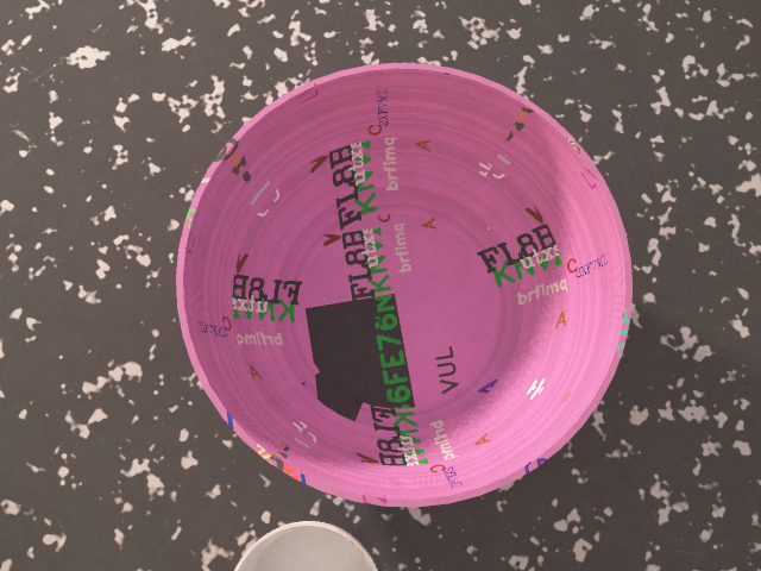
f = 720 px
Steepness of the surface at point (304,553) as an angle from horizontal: 0 degrees
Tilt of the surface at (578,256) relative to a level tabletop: 69 degrees
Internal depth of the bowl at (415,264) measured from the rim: 3.1 in
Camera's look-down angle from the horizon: 77 degrees
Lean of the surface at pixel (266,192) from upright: 25 degrees
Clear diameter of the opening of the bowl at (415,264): 6.7 in
